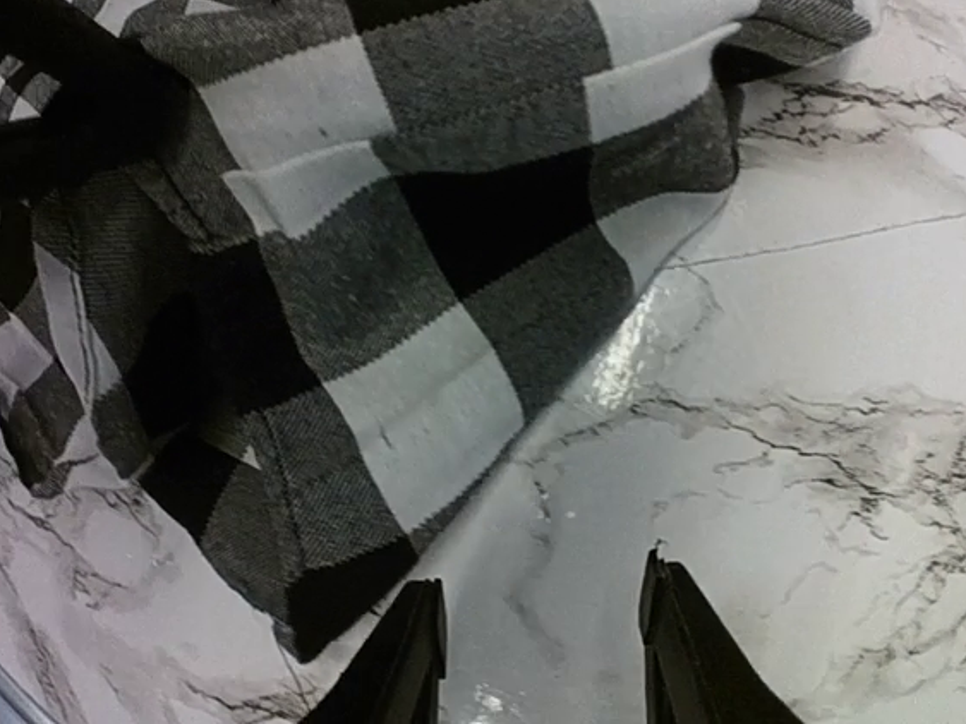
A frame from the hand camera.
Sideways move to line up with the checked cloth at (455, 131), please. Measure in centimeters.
1.3 left
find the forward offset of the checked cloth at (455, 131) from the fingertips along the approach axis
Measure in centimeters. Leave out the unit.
4.3
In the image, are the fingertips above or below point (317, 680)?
above
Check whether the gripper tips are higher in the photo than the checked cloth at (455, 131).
no
